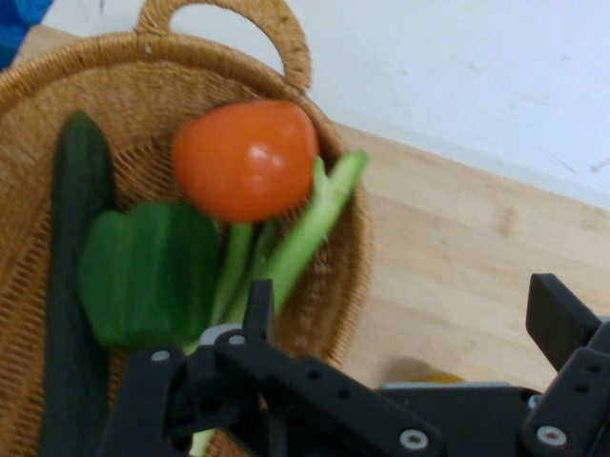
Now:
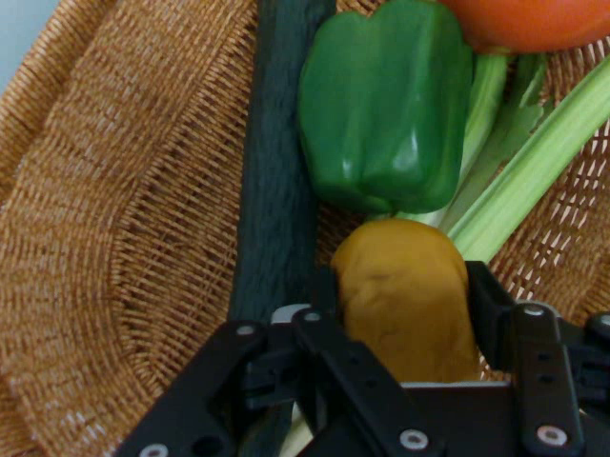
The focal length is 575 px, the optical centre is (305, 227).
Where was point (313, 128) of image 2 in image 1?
[90, 300]
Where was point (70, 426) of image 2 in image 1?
out of view
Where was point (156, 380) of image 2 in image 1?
out of view
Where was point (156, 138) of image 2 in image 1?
out of view
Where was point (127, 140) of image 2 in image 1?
out of view
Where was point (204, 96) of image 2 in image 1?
[17, 271]
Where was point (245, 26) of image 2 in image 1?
[48, 210]
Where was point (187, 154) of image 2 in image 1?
[8, 321]
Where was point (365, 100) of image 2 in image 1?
[124, 278]
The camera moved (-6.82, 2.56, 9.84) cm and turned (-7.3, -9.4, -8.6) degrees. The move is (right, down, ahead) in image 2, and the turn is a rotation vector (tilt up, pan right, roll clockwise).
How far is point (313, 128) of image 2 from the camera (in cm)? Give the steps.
Match in image 1: (90, 300)
Lens distortion: small
With the camera's turn undone = (90, 300) rotated by (7.3, 9.4, 8.6) degrees = (190, 200)
Shift in x = 190 − 313 = -123 px
Pixels from centre = 190 − 305 = -115 px
Depth = (focal length × move right − pixels from centre × move ahead) / shift = (575 × (-6.82) − (-115) × 9.84) / (-123) = (-3921.5 − (-1131.6)) / (-123) = -2789.9 / (-123) = 22.7 cm
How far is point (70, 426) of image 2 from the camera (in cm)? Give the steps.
Match in image 1: out of view, so can't triangulate
Depth ≈ 28.3 cm
